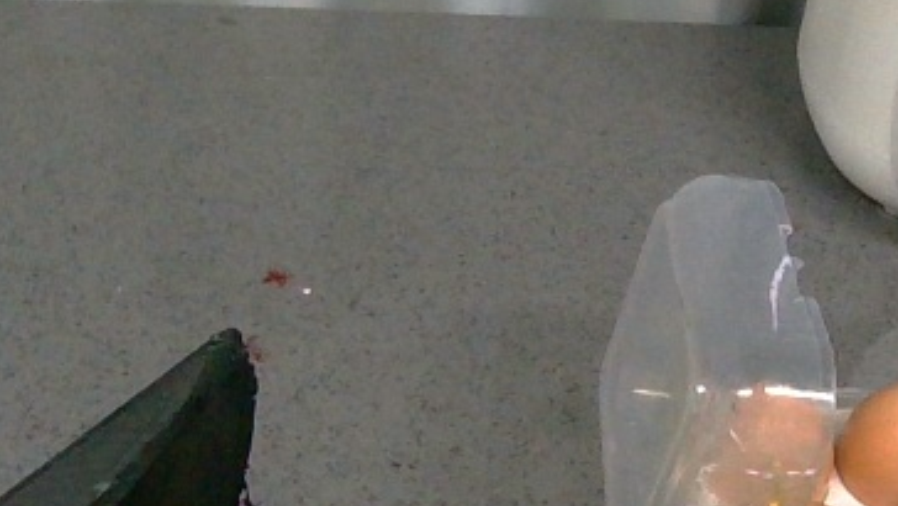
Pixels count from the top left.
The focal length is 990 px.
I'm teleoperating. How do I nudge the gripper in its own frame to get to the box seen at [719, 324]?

It's 0.024 m right, 0.066 m down and 0.087 m forward.

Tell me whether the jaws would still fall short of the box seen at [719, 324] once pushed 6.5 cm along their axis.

yes

